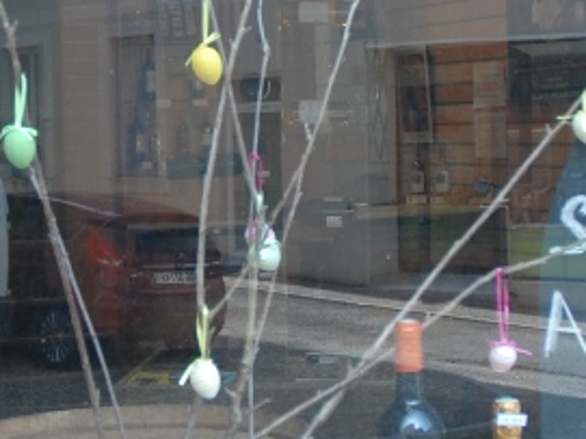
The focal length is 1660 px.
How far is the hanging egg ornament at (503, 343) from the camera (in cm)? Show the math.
Opposite edges: (504, 269), (497, 372)
Physical size ≈ 12.1 cm
Size in the image = √((504 - 497)² + (372 - 269)²) = 103 px
Depth = focal length × physical size / size in the image = 1660 × 12.1 / 103 = 195.0 cm
